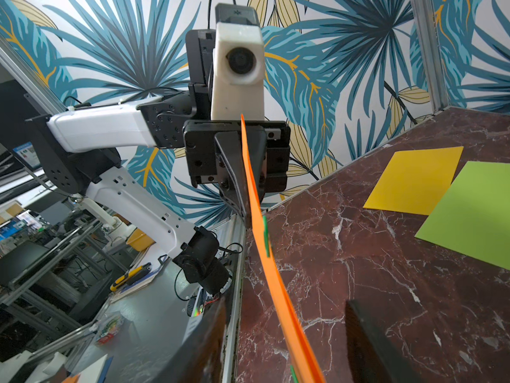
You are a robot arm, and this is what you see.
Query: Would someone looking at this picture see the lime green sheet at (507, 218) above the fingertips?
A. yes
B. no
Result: A. yes
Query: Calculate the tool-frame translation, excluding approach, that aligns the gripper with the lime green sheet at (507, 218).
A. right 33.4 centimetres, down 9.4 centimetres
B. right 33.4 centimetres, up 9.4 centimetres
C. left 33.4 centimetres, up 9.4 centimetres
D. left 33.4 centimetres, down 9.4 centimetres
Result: A. right 33.4 centimetres, down 9.4 centimetres
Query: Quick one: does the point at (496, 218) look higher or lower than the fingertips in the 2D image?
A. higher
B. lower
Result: A. higher
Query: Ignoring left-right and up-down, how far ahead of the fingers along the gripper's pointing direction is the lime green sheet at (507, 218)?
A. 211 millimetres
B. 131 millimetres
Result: A. 211 millimetres
